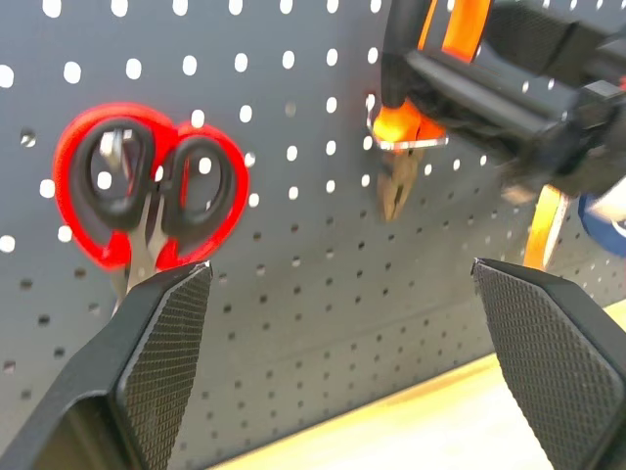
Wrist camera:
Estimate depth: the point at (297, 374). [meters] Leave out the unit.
0.297
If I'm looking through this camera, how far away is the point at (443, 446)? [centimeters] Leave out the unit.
30.3
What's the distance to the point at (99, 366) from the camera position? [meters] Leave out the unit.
0.060
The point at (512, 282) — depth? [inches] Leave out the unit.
3.4
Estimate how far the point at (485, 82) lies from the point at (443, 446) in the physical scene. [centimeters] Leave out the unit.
27.9
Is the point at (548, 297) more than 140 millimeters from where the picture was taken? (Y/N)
N.
